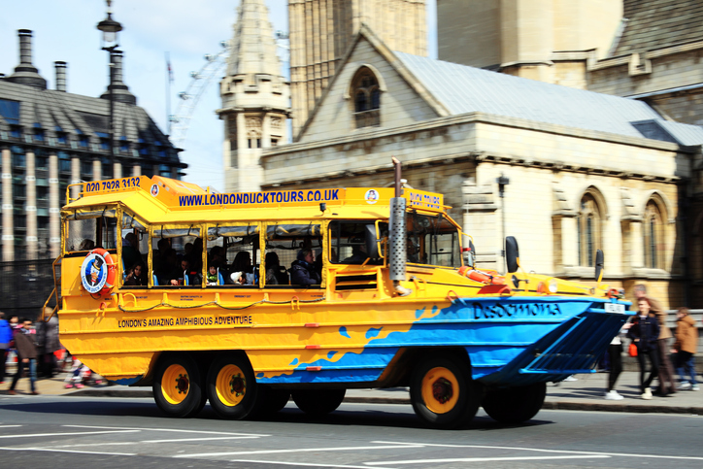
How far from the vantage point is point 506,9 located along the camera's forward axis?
1972 inches

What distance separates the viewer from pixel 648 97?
46781 millimetres

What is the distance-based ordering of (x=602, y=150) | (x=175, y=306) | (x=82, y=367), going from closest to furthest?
(x=175, y=306), (x=82, y=367), (x=602, y=150)

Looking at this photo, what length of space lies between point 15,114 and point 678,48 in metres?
53.2

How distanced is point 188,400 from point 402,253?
13.9ft

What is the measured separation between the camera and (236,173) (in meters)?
63.0

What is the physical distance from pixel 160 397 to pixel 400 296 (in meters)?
4.47

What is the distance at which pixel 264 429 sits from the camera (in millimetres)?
12750

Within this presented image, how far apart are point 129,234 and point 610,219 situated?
24.0 meters

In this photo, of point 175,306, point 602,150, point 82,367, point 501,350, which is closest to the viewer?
point 501,350

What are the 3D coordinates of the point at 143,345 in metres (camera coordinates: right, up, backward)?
(-3.15, -1.67, -14.55)

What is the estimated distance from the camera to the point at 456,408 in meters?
12.0

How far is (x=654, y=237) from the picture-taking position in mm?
38188

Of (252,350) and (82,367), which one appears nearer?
(252,350)

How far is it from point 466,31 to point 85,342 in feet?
135

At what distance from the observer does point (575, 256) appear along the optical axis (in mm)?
33688

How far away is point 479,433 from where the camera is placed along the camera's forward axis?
11820 mm

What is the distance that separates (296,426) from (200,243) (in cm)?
309

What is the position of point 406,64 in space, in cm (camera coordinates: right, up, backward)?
(203, 630, -3569)

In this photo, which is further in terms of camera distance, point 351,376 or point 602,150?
point 602,150

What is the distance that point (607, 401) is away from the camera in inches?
612

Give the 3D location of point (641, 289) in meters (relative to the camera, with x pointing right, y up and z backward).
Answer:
(5.03, -0.96, -16.70)

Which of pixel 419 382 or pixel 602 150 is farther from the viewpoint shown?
pixel 602 150
